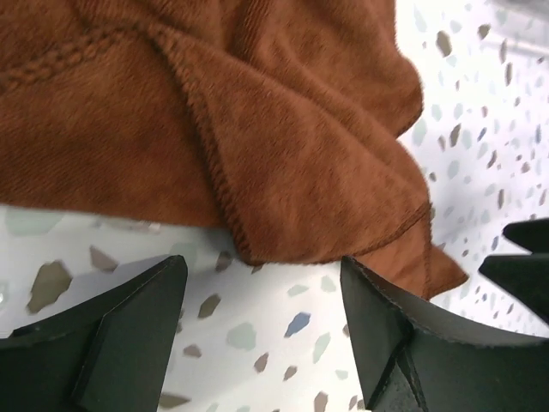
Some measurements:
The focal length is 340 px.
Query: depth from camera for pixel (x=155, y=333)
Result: 114 mm.
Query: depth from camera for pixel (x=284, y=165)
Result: 135 mm.
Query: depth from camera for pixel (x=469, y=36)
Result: 265 mm.
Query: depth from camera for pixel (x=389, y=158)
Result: 187 mm.
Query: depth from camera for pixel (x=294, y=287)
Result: 193 mm.
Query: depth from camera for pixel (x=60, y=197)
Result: 111 mm.
